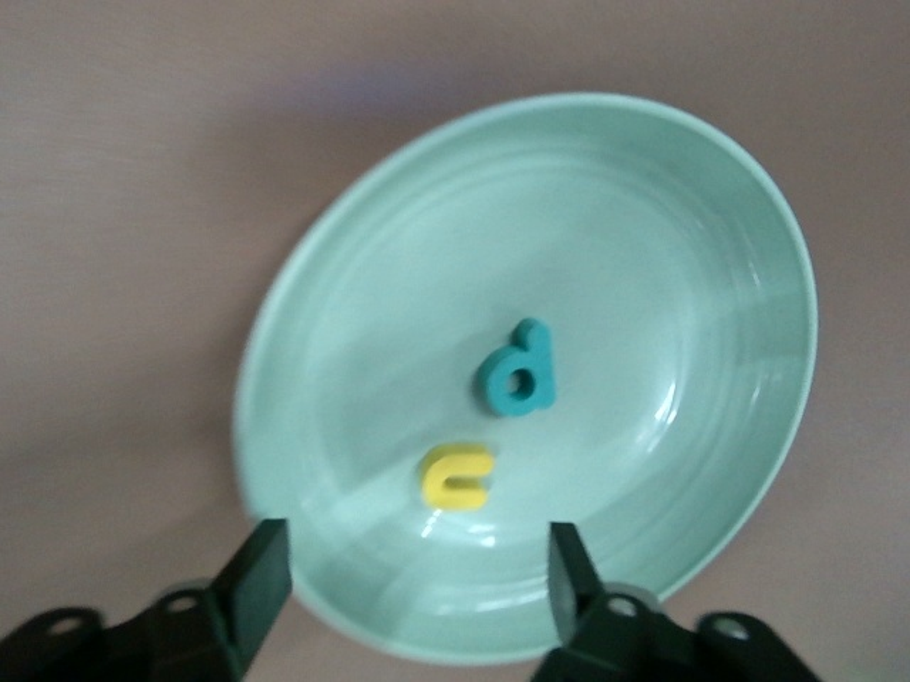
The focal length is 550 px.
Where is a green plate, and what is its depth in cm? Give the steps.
Position in the image: (607, 219)
Endpoints: (246, 500), (805, 249)
Size in the image = √((805 − 246)² + (500 − 249)²) = 613 px
Real size ≈ 19.3 cm
Distance from the camera = focal length × real size / size in the image = 550 × 19.3 / 613 = 17.3 cm
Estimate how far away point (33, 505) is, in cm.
17.0
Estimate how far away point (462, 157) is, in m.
0.154
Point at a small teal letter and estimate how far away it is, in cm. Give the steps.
Position in the image: (516, 375)
Endpoints: (512, 335), (519, 415)
Size in the image = √((519 − 512)² + (415 − 335)²) = 80 px
Real size ≈ 2.7 cm
Distance from the camera = focal length × real size / size in the image = 550 × 2.7 / 80 = 18.6 cm
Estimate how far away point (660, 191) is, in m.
0.176
